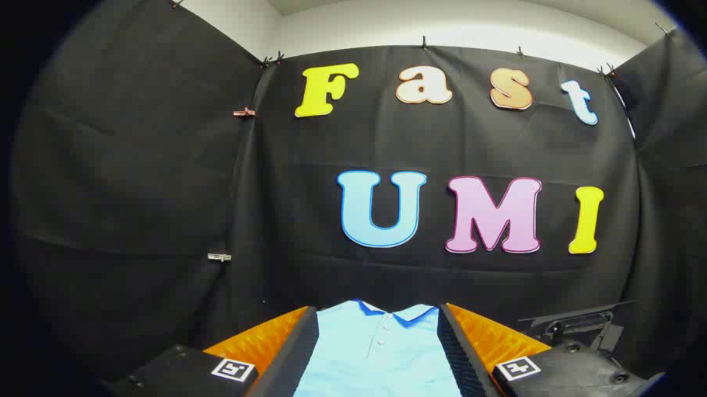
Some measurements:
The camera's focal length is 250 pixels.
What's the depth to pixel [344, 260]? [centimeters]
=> about 109.0 cm
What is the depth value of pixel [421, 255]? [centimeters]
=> about 98.7 cm
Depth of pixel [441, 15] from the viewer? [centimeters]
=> about 109.8 cm
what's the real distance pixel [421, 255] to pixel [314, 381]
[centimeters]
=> about 80.0 cm
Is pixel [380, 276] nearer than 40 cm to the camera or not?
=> nope
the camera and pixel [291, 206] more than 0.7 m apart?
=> yep
